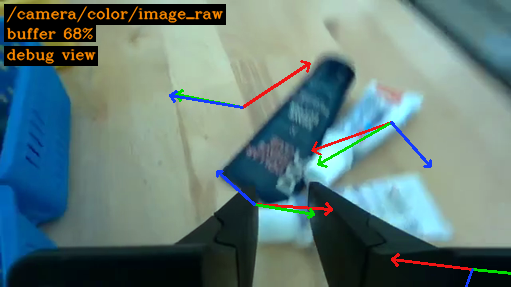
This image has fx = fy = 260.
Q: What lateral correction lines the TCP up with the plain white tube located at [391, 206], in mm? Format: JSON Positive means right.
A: {"right_mm": 60}
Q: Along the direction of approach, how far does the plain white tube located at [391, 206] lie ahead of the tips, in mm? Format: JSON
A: {"answer_mm": 19}
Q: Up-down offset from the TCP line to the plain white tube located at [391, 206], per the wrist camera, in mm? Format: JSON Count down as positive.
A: {"down_mm": 20}
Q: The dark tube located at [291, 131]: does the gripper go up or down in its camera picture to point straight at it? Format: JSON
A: {"answer": "up"}
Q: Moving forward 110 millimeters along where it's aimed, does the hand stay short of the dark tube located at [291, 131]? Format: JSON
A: {"answer": false}
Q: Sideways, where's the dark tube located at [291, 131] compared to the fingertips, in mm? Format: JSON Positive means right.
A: {"right_mm": 10}
